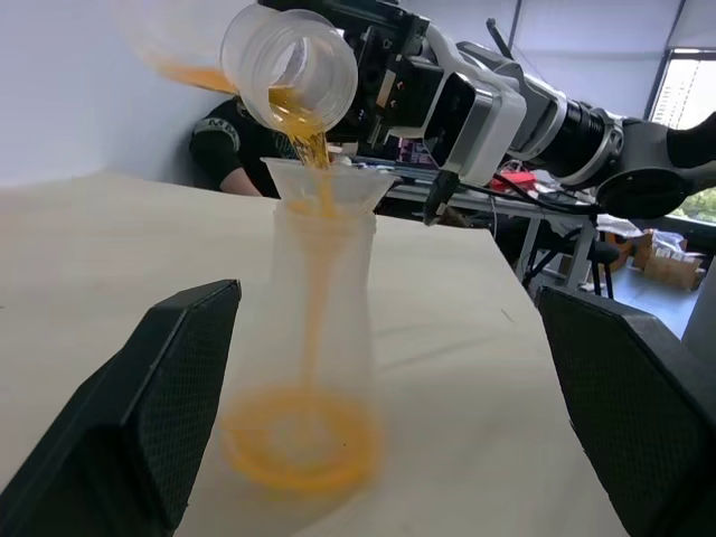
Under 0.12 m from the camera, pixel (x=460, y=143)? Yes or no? no
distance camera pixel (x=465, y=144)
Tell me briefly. About 0.223 m.
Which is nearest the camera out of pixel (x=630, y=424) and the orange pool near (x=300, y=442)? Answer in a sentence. Pixel (x=630, y=424) is closer to the camera.
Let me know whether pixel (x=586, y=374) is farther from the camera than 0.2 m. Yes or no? no
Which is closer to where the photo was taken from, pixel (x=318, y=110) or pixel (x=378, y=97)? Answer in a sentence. Pixel (x=318, y=110) is nearer the lens.
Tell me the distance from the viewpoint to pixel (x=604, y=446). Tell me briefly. Estimated at 0.075 m.
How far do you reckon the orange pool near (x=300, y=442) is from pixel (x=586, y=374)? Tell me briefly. Just about 0.190 m.
